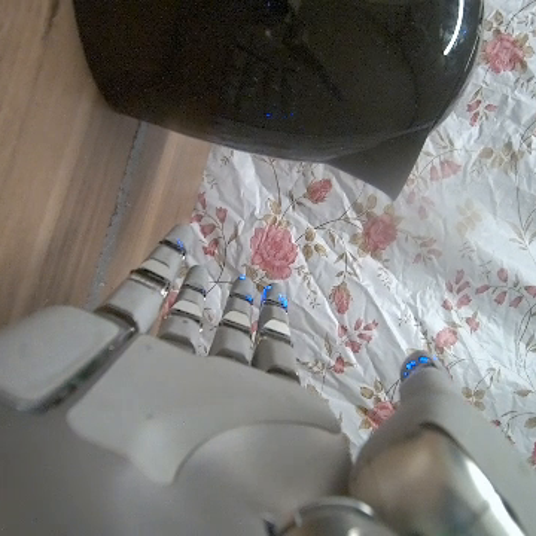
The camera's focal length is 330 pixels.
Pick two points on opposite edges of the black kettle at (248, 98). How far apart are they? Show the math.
Real span: about 20.3 cm
Endpoints: (106, 98), (454, 98)
Span in the image = 454 - 106 = 348 px
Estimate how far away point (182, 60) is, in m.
0.169
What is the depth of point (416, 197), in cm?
53.7
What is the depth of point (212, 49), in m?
0.164
